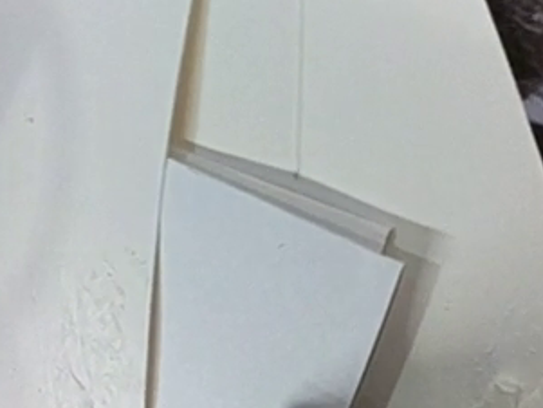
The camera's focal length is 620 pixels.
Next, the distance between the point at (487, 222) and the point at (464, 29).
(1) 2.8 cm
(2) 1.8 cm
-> 1
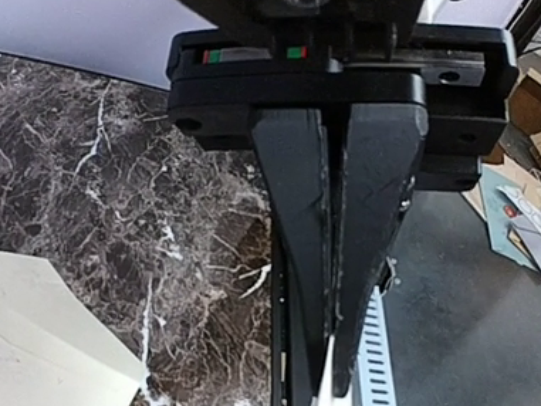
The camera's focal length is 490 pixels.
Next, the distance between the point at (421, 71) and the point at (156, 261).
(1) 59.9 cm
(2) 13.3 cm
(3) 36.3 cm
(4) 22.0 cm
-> 3
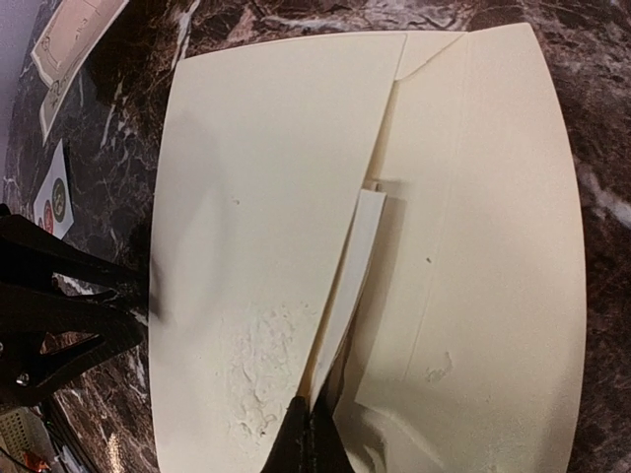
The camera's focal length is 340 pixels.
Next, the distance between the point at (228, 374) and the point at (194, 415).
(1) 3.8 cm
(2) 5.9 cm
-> 1
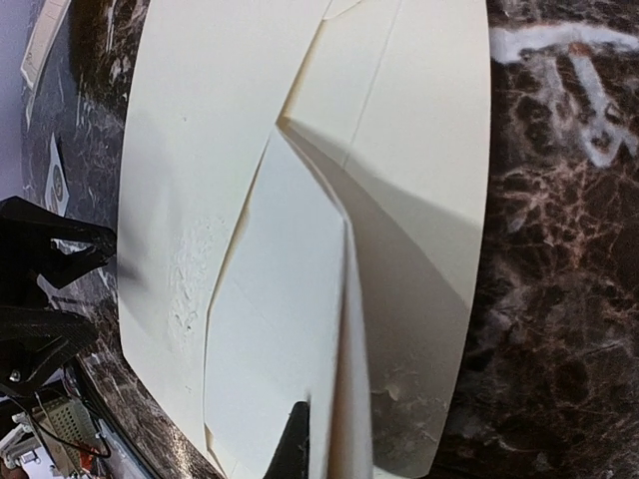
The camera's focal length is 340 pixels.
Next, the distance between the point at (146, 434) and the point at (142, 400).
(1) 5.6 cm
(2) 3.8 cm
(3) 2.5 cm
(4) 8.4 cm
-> 1
